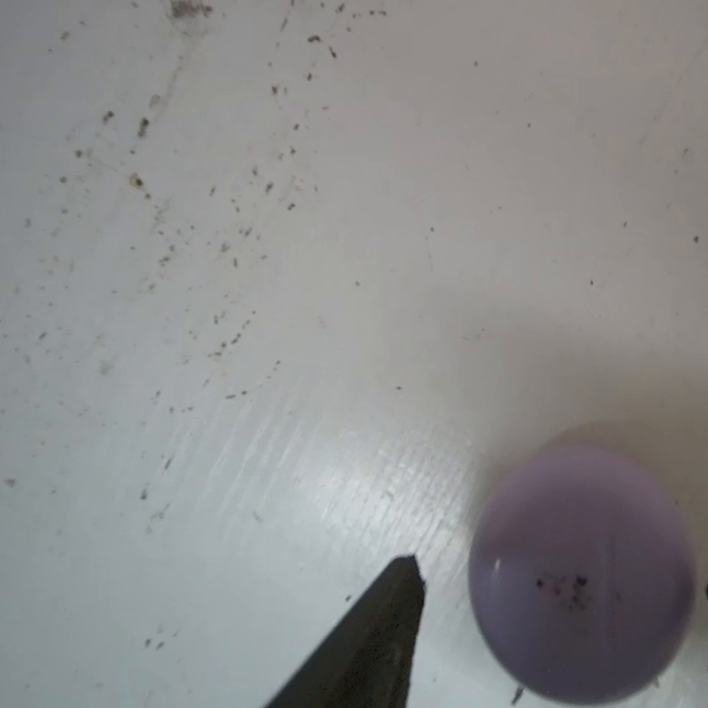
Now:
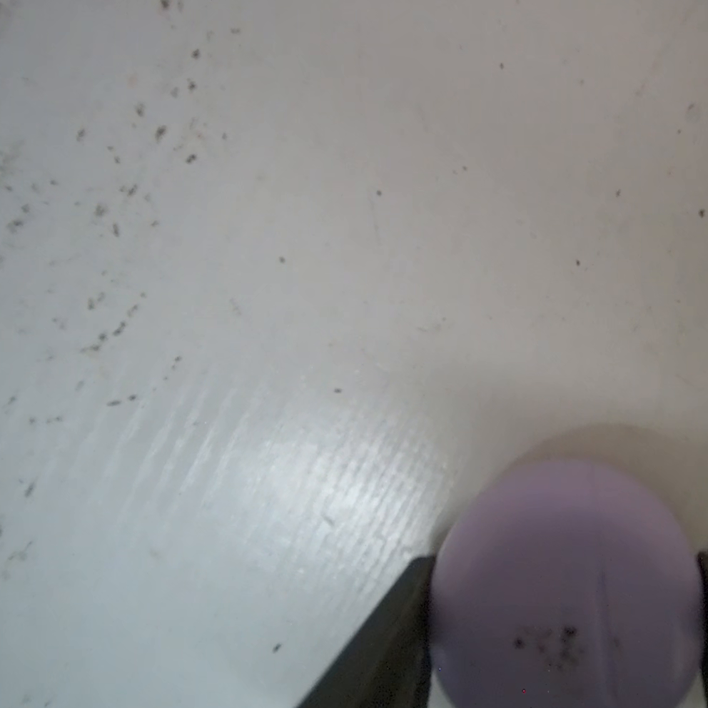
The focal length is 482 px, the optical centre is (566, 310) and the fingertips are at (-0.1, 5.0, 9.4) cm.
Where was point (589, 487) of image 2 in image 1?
[598, 465]
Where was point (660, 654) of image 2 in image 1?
[656, 611]
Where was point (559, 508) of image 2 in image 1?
[573, 480]
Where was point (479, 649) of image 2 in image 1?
[507, 586]
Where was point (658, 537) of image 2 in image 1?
[655, 508]
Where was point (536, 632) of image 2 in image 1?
[554, 577]
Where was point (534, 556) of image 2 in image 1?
[552, 518]
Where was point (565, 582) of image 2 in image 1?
[580, 539]
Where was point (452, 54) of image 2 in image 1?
[491, 115]
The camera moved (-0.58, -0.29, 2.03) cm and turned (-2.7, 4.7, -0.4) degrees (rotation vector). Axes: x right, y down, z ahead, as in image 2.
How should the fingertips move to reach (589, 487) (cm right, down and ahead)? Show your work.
In image 1: (598, 465)
Lens distortion: small
With the camera's turn undone = (598, 465) rotated by (2.7, -4.7, 0.4) degrees = (557, 440)
Shift in y = 440 - 487 = -47 px
Pixels from centre = 440 - 310 = 130 px
Depth = (focal length * move down - pixels from centre * move ahead) / shift = (482 * (-0.29) - 130 * 2.03) / (-47) = (-139.78 - 263.9) / (-47) = -403.68 / (-47) = 8.6 cm
Right of the camera ~ 0.4 cm
Down from the camera ~ 3.0 cm
Offset = (right, down, depth) - fingertips = (0.4, 3.0, 8.6) - (-0.1, 5.0, 9.4) = (0.5, -2.0, -0.8) cm
Between the fingers? no
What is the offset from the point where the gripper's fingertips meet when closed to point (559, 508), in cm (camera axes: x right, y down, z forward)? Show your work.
In image 1: (573, 480)
Lens distortion: small
With the camera's turn undone = (573, 480) rotated by (2.7, -4.7, 0.4) degrees = (533, 455)
Shift in y = 455 - 508 = -53 px
Pixels from centre = 455 - 310 = 145 px
Depth = (focal length * move down - pixels from centre * move ahead) / shift = (482 * (-0.29) - 145 * 2.03) / (-53) = (-139.78 - 294.35) / (-53) = -434.13 / (-53) = 8.2 cm
Right of the camera ~ -0.1 cm
Down from the camera ~ 3.2 cm
Offset = (right, down, depth) - fingertips = (-0.1, 3.2, 8.2) - (-0.1, 5.0, 9.4) = (0.0, -1.8, -1.2) cm
Between the fingers? no
